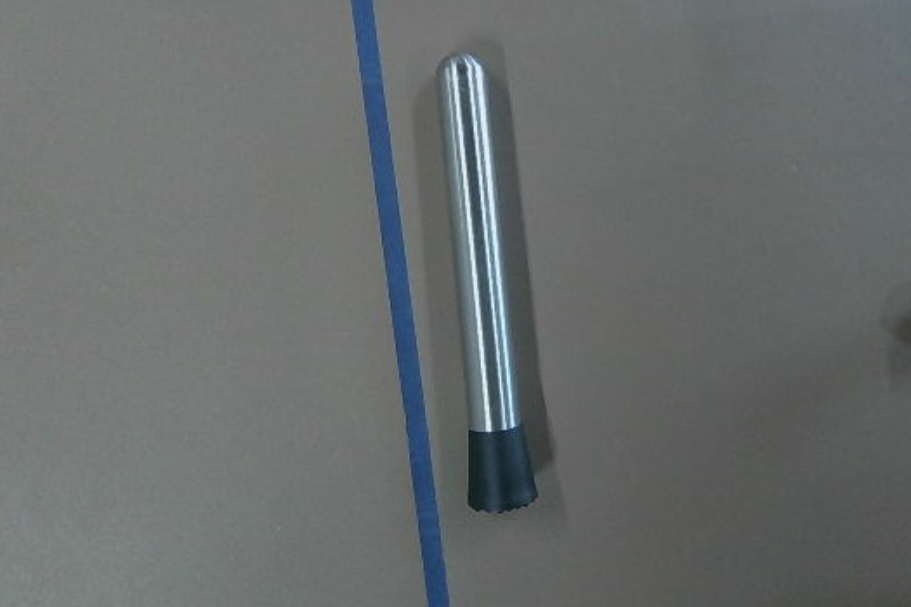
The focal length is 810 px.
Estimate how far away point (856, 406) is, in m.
0.413
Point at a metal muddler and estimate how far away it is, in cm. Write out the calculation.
Position in the image: (500, 469)
Endpoints: (470, 57), (504, 510)
Size in the image = √((504 - 470)² + (510 - 57)²) = 454 px
Physical size ≈ 20.7 cm
Depth = focal length · physical size / size in the image = 810 · 20.7 / 454 = 36.9 cm
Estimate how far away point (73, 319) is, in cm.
36.1
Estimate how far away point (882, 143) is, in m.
0.418
